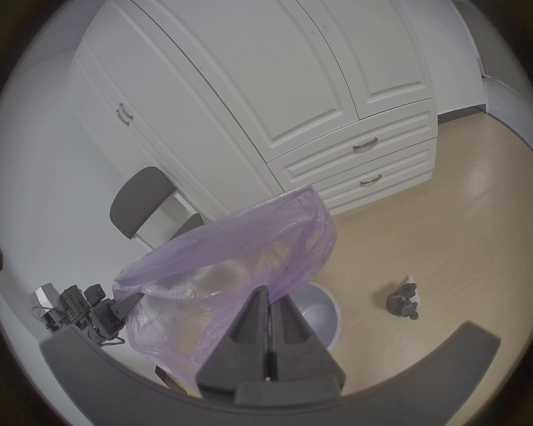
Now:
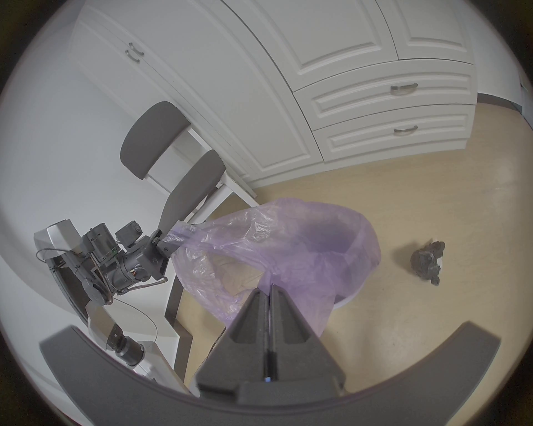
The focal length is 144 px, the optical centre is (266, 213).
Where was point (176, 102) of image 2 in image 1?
[163, 168]
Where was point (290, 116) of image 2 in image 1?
[266, 183]
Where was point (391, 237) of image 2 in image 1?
[369, 283]
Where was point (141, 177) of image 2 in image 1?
[130, 237]
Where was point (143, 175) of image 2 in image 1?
[131, 235]
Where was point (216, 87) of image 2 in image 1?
[199, 158]
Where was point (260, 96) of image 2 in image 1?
[239, 167]
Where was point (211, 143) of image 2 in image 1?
[197, 207]
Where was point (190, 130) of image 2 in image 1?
[176, 194]
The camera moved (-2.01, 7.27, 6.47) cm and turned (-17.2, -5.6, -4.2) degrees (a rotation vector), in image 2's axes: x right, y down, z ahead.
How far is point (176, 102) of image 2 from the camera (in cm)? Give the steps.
Match in image 1: (163, 168)
Lens distortion: too large to triangulate
Depth: about 50.0 cm
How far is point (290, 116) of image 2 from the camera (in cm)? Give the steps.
Match in image 1: (266, 183)
Lens distortion: too large to triangulate
Depth: about 51.1 cm
